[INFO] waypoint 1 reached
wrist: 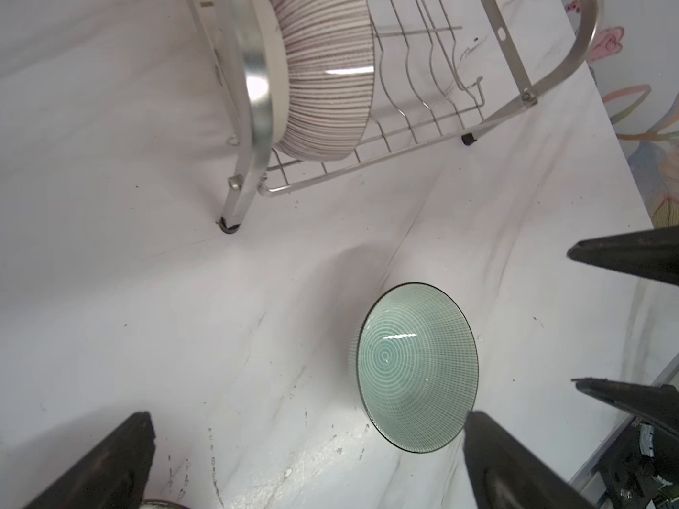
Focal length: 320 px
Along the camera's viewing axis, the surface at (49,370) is 0.188 m out.
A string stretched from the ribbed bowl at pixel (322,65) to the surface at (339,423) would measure 0.248 m.
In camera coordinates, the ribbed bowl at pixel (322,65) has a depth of 0.157 m.
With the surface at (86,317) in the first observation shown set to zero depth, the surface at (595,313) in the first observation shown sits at 0.265 m.
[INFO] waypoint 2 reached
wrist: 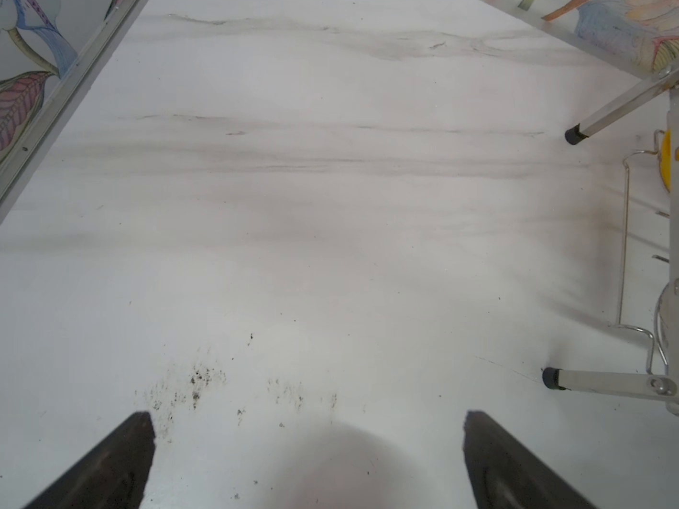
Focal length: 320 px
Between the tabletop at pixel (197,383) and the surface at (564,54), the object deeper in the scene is the surface at (564,54).
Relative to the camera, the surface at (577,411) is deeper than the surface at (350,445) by 0.050 m.
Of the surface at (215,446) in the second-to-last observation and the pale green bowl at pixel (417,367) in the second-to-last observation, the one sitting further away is the pale green bowl at pixel (417,367) in the second-to-last observation.
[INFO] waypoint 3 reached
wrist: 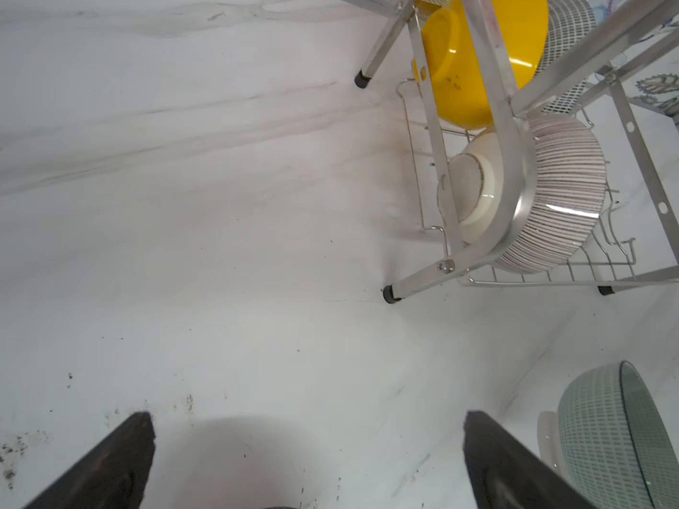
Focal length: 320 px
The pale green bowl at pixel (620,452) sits 0.198 m from the camera.
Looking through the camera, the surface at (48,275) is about 0.199 m away.
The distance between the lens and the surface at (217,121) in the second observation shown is 0.266 m.
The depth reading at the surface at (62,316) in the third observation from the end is 0.196 m.
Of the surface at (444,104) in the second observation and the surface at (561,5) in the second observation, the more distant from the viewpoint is the surface at (561,5) in the second observation.
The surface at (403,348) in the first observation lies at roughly 0.299 m from the camera.
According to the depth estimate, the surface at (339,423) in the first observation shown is 0.274 m from the camera.
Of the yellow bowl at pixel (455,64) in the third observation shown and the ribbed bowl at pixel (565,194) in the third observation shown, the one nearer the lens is the ribbed bowl.
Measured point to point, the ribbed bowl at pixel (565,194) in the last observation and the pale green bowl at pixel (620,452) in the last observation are 0.140 m apart.
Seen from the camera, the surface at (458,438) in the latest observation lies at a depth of 0.295 m.
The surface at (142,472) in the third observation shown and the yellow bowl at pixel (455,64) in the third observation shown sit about 0.299 m from each other.
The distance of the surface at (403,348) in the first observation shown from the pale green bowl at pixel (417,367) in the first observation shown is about 0.019 m.
